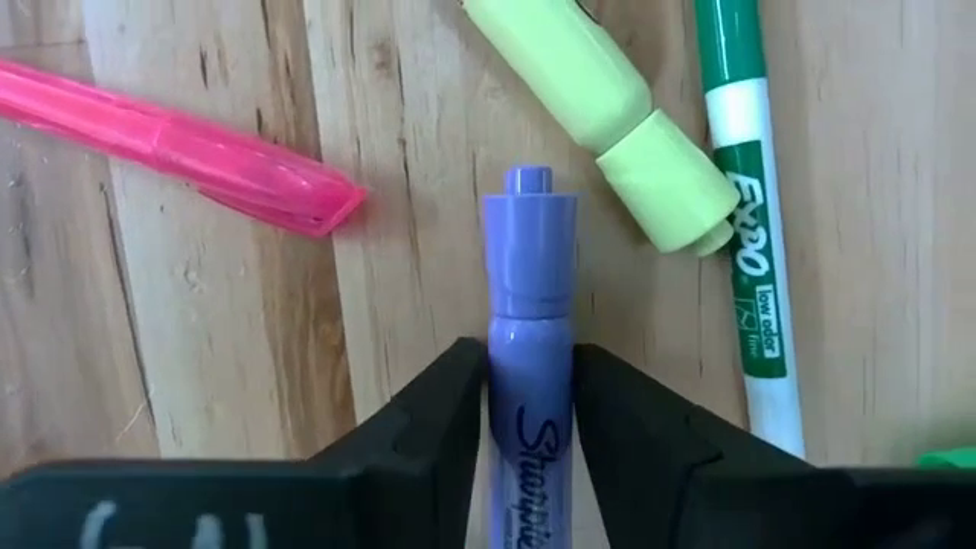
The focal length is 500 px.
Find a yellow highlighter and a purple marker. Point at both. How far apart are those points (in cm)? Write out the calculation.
Yellow highlighter: pixel (601, 122), depth ≈ 7.5 cm
Purple marker: pixel (529, 290), depth ≈ 7.9 cm
Difference across the image ≈ 2.8 cm
Depth difference = 7.9 - 7.5 = 0.4 cm
Distance = √(difference across the image² + depth difference²) = √(2.8² + 0.4²) = 2.8 cm
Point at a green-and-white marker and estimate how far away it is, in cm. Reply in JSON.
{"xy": [749, 212], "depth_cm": 8.1}
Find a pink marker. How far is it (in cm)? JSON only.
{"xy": [183, 138], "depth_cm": 7.6}
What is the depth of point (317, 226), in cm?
8.1
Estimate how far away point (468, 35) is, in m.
0.08
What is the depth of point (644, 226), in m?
0.08
